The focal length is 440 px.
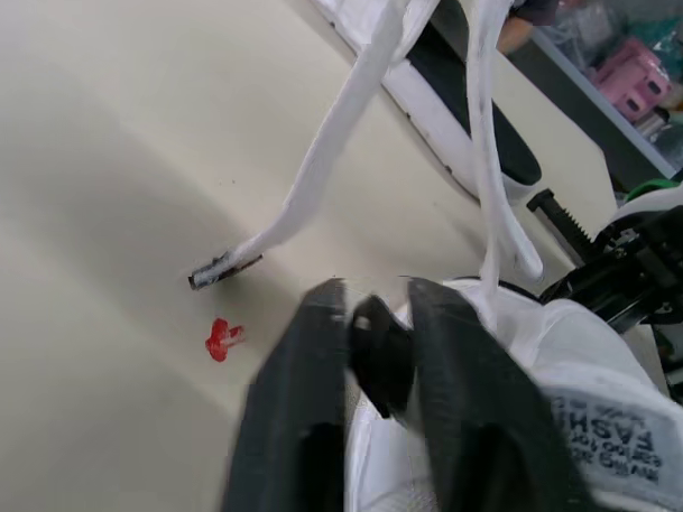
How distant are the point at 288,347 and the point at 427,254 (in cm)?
14.7

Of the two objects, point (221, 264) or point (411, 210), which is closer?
point (221, 264)

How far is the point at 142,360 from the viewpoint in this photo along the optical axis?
0.106m

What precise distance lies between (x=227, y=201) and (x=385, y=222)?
0.080 m

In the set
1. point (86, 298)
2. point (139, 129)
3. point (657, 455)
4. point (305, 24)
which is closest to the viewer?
point (657, 455)

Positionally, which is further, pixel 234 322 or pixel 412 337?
pixel 234 322

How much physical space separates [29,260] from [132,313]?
0.086ft

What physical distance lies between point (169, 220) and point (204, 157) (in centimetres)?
3.5

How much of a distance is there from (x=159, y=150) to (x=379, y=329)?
104mm

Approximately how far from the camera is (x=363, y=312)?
0.089 m

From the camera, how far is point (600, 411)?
7.9 cm

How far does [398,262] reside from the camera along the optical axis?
193 mm

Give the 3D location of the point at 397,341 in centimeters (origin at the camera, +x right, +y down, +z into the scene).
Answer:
(1.1, 1.6, 8.4)

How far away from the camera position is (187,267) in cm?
12.9

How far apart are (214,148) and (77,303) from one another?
80 millimetres

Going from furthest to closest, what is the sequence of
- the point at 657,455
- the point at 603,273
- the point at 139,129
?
the point at 603,273 → the point at 139,129 → the point at 657,455

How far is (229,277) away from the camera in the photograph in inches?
5.32

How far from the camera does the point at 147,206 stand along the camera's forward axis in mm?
132

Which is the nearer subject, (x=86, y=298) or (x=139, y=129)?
(x=86, y=298)

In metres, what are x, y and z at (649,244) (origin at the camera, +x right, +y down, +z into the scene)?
(0.134, -0.005, 0.192)

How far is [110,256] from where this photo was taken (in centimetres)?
11.6

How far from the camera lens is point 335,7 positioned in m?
0.292

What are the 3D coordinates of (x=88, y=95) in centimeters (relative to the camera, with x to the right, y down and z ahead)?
(-8.2, -5.2, 14.1)
